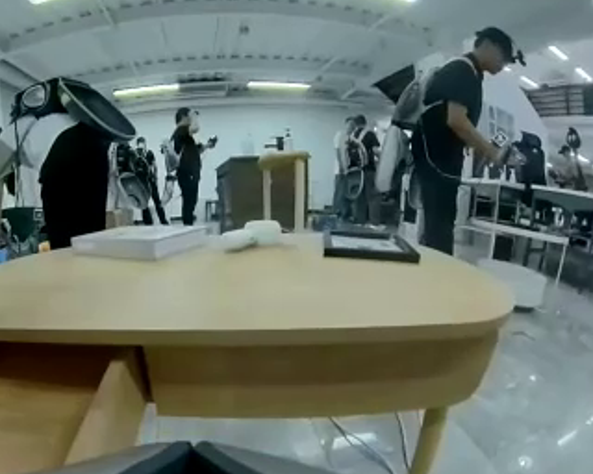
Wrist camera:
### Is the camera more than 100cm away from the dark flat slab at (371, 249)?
nope

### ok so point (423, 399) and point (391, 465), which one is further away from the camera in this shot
point (391, 465)

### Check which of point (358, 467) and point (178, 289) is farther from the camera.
point (358, 467)

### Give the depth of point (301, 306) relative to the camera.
26.5cm

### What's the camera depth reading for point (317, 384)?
26.4cm

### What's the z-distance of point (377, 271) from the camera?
40.4cm

